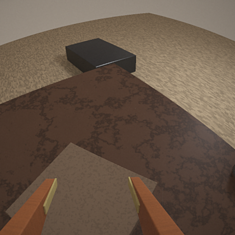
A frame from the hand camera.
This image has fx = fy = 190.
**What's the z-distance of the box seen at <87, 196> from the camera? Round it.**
Approx. 19 centimetres

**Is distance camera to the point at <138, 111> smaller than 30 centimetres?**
Nope

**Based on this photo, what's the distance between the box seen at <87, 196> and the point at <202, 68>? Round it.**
Approx. 258 centimetres

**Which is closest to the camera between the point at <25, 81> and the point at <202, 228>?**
The point at <202, 228>

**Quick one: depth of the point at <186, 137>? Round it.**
Approx. 35 centimetres

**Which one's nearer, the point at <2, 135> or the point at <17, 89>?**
The point at <2, 135>

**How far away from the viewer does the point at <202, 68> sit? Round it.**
Approx. 234 centimetres

